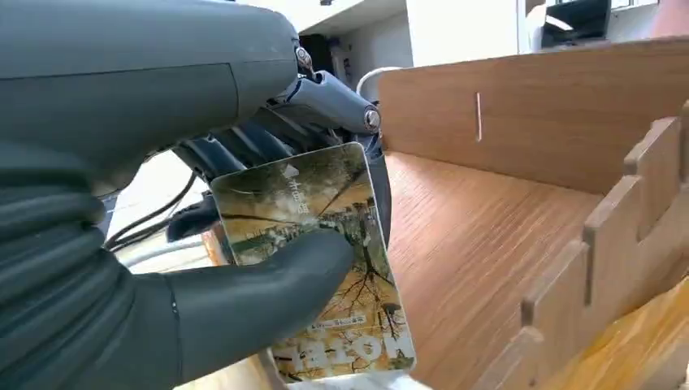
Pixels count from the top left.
does the surface at (x=201, y=257) sit further than 20 centimetres away from the lens
True or false? -> True.
